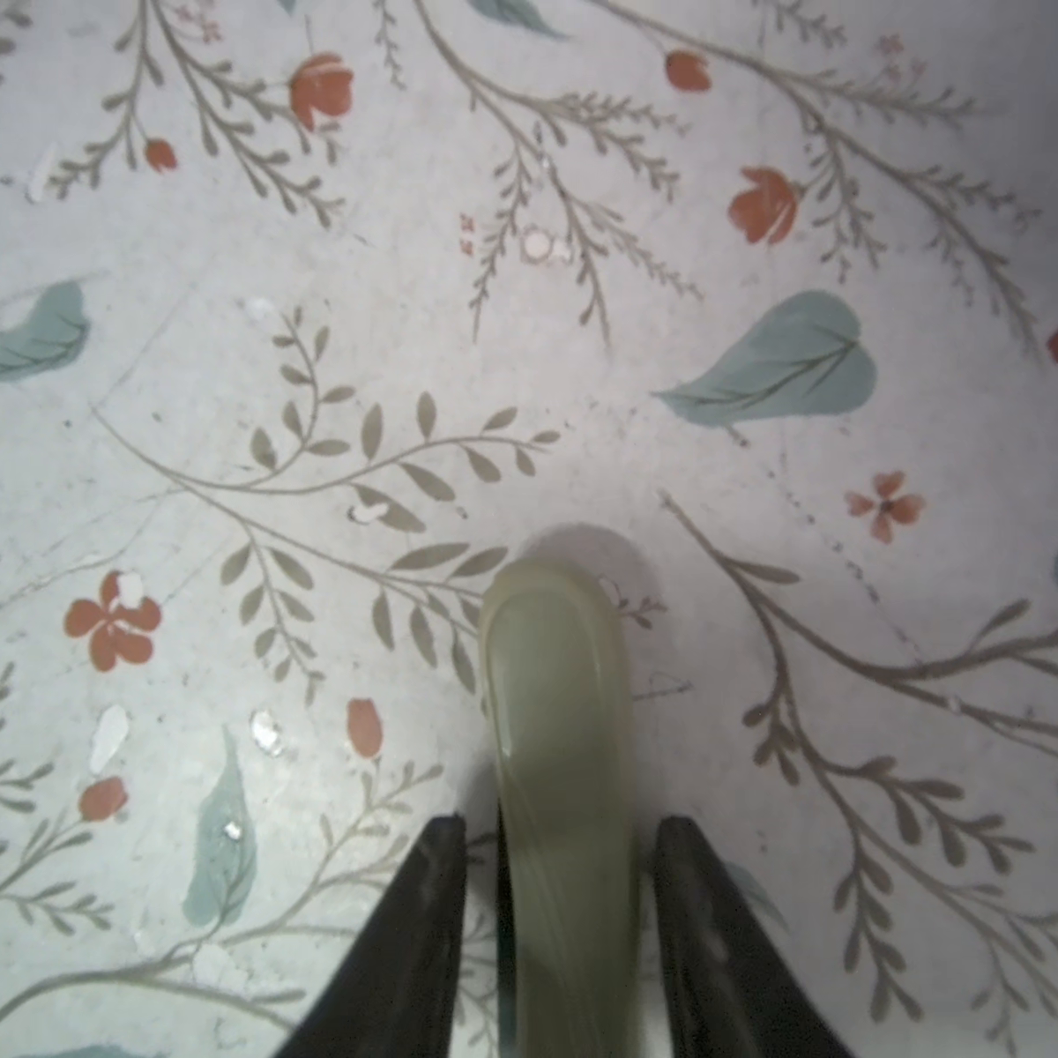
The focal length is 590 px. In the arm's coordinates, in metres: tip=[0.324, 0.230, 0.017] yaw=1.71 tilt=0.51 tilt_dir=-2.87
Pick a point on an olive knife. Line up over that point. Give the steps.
Olive knife: at (558, 697)
Spot straight below the gripper: (562, 854)
Gap right in the picture ≈ -0.001 m
Gap up in the picture ≈ 0.023 m
Picture right, in the arm's axes = (cos(yaw), sin(yaw)) = (cos(1.71), sin(1.71)) = (-0.139, 0.990)
Picture up, in the arm's axes = (-sin(yaw), cos(yaw)) = (-0.990, -0.139)
Move = gap right · picture right + gap up · picture up = -0.001 · (-0.139, 0.990) + 0.023 · (-0.990, -0.139) = (-0.023, -0.004) m
Target = tip + move = (0.324, 0.230) + (-0.023, -0.004) = (0.301, 0.226) m
Distance to move = √((-0.023)² + (-0.004)²) = 0.023 m
Lined up before moving (within 0.02 m)? 0.023 ≥ 0.02, so no
